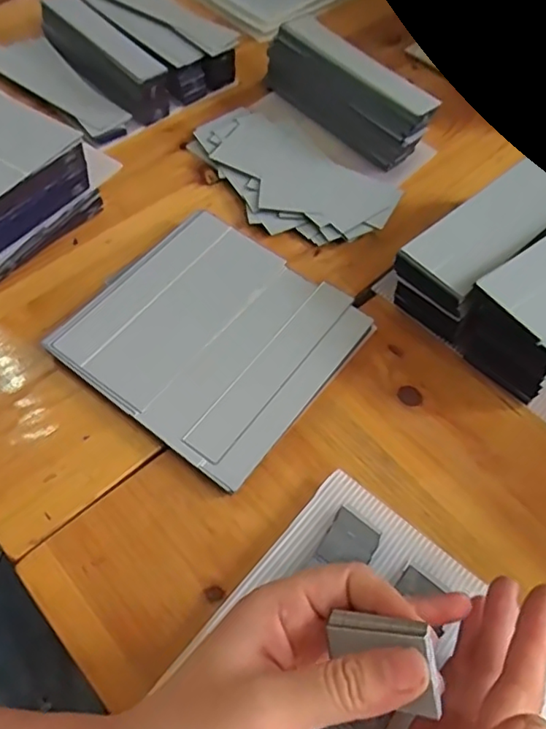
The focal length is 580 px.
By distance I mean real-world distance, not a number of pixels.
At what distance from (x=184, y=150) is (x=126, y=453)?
27.5 centimetres

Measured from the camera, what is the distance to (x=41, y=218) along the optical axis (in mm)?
404

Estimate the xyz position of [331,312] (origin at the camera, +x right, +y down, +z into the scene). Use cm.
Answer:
(4.0, -3.6, 40.4)

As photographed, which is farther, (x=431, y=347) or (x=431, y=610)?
(x=431, y=347)

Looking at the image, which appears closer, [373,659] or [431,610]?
[373,659]

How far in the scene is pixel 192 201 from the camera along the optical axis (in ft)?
1.53

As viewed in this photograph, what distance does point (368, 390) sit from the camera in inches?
15.35

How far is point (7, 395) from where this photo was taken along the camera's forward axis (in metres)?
0.37

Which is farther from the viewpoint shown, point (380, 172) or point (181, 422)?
point (380, 172)

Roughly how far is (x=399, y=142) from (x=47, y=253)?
0.944ft

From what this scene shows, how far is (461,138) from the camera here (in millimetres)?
526

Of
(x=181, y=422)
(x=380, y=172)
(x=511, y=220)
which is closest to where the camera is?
(x=181, y=422)

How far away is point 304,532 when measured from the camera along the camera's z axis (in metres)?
0.32

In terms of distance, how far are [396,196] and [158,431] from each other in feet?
0.89

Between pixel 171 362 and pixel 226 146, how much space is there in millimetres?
213

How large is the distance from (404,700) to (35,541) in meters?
0.22

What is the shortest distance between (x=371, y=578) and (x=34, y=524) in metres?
0.20

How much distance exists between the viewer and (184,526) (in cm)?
33.3

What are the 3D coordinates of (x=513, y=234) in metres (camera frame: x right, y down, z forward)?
(0.161, -0.087, 0.388)

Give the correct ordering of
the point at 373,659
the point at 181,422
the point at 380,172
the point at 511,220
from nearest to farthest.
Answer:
1. the point at 373,659
2. the point at 181,422
3. the point at 511,220
4. the point at 380,172

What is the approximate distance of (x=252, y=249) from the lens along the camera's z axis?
1.404ft

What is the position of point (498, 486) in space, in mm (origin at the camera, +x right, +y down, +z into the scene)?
(140, 76, 360)

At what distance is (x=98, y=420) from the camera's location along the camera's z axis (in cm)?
36.2
